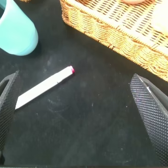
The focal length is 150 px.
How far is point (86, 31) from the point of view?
29.5cm

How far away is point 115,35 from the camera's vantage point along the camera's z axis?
10.03 inches

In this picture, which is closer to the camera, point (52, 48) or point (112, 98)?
point (112, 98)

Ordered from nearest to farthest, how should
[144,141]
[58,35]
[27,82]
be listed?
[144,141] → [27,82] → [58,35]

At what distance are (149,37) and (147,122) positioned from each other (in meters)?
0.229

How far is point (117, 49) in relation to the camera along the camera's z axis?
11.29 inches

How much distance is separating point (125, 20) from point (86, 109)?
7.40 inches

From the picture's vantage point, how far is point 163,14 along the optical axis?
26.8 centimetres

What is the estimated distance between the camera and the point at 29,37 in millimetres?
256

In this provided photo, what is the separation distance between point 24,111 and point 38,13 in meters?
0.216

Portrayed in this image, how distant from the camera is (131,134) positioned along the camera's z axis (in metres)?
0.252

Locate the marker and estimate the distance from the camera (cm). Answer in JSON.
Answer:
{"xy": [44, 86], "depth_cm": 27.0}

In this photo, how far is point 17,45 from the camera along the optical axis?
0.247 meters

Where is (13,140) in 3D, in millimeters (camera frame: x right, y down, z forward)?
(-124, 100, 253)

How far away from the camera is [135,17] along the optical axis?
0.305m

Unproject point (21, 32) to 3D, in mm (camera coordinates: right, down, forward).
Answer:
(-101, -85, 236)

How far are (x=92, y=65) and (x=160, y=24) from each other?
13.1cm

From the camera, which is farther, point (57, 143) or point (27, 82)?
point (27, 82)
